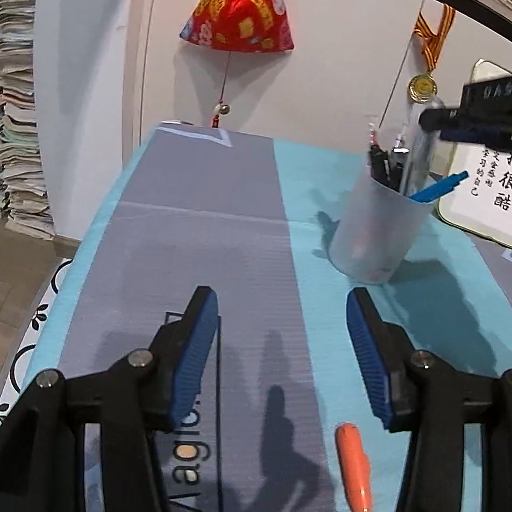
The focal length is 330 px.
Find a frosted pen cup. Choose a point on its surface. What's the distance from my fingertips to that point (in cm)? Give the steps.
Where the fingertips would meet: at (286, 297), depth ≈ 13.1 cm
Frosted pen cup: at (381, 223), depth ≈ 25.2 cm
Forward = object depth − fingertip depth = 25.2 − 13.1 = 12.1 cm
Right of the fingertips ≈ 7.5 cm
Down from the fingertips ≈ -2.6 cm
Straight-line distance = √(forward² + right² + down²) = √(12.1² + 7.5² + (-2.6)²) = 14.5 cm
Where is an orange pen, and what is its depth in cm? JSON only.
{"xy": [354, 463], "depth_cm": 14.5}
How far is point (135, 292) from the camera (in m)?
0.218
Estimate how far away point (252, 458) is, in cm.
14.7
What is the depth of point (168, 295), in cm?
22.6
